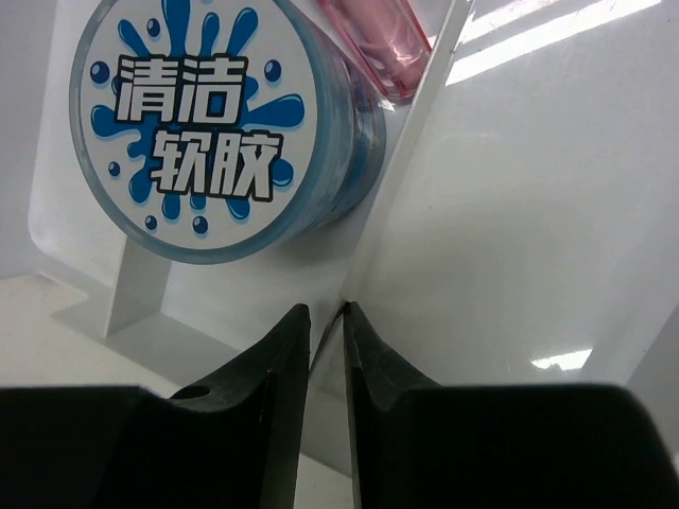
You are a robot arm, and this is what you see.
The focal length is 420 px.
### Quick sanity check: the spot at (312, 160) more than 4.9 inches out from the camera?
no

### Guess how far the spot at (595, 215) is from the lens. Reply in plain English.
The distance from the camera to the spot at (595, 215) is 5.3 inches.

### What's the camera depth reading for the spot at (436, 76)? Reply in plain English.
The spot at (436, 76) lies at roughly 5.4 inches from the camera.

